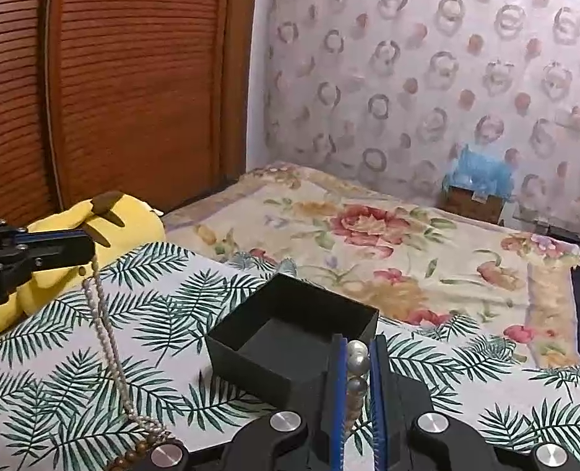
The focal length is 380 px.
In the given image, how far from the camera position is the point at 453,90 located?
182.2cm

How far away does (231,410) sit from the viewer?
338mm

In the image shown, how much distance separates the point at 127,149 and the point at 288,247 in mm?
597

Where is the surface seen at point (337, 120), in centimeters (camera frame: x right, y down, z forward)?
(27.0, -68.9, 221.3)

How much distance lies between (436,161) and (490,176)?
0.332 meters

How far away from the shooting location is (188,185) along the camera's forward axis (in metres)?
1.410

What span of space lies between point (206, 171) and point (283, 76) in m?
1.109

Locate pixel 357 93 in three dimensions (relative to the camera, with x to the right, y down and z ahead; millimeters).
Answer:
(367, -825, 2086)

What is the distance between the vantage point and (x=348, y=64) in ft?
6.695

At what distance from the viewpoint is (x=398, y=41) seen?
185.0cm

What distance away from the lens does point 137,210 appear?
0.859 meters

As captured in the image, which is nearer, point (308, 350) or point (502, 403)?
point (502, 403)

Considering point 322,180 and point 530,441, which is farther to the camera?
point 322,180

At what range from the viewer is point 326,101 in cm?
219.8

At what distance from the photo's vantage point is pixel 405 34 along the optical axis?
5.956 feet

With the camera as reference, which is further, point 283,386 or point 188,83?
point 188,83

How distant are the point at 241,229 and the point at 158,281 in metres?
0.684

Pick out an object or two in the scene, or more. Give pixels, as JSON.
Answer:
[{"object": "strand", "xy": [103, 324]}, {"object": "slatted wardrobe", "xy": [50, 52]}]
